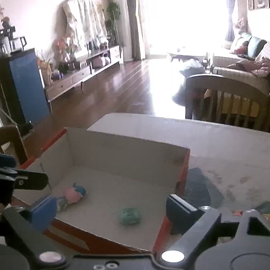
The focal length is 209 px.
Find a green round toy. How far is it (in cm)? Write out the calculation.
Location: (130, 215)
Edge pixels: (119, 217), (141, 215)
Size in the image = √((141 - 119)² + (217 - 215)²) = 22 px
Physical size ≈ 4.0 cm
Depth = focal length × physical size / size in the image = 209 × 4.0 / 22 = 38.0 cm
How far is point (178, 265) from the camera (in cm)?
5.5
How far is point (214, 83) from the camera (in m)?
0.94
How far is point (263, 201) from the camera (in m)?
0.35
